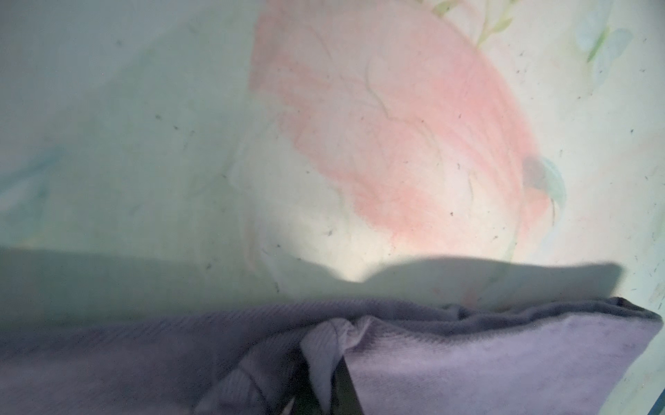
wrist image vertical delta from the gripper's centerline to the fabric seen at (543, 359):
Down 2 inches
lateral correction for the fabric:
Right
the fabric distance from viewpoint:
6 inches
